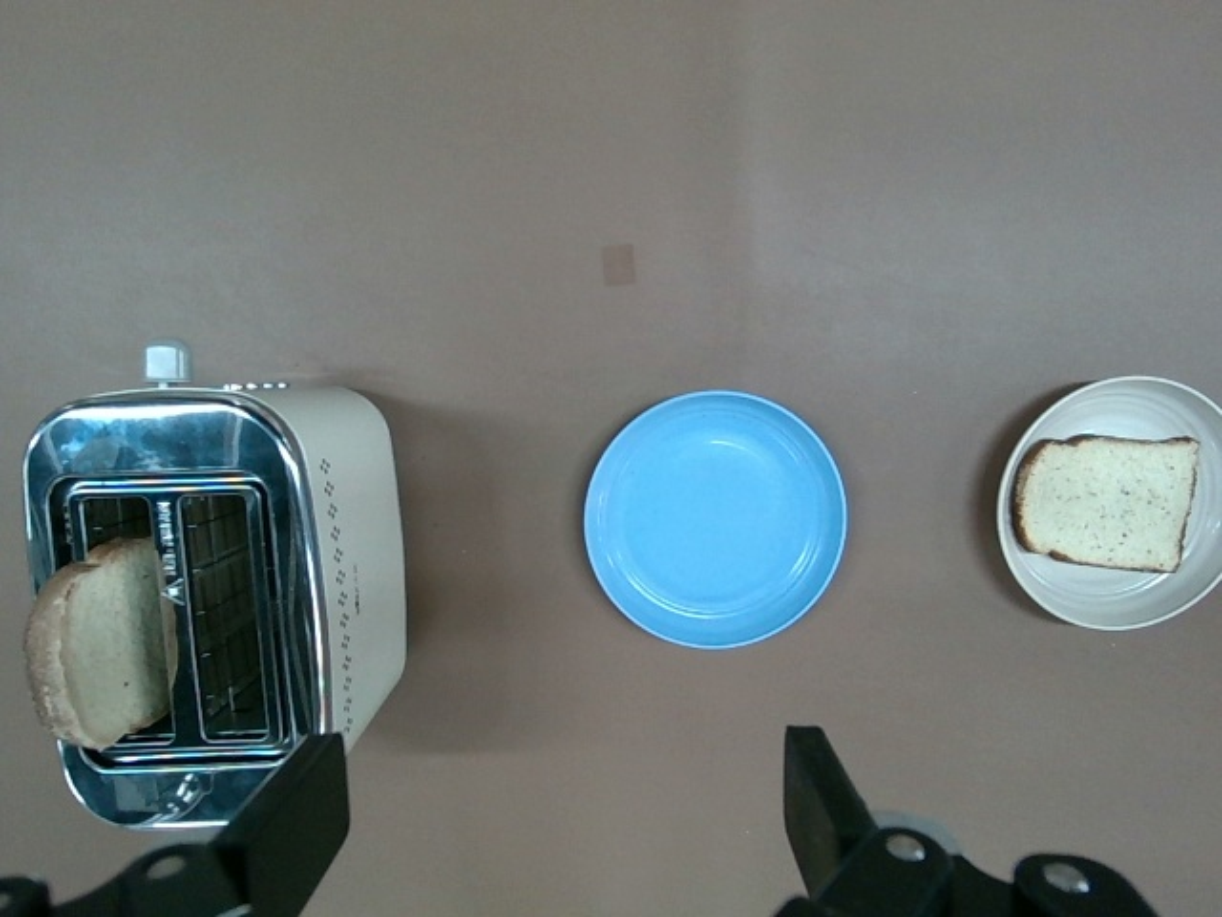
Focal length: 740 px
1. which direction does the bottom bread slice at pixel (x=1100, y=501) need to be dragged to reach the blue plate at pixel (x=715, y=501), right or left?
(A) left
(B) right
A
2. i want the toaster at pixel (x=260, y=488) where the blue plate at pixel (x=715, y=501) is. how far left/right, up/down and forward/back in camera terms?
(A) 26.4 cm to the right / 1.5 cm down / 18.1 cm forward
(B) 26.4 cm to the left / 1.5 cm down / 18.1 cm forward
A
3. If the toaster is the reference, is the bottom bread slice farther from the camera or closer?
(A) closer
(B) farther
B
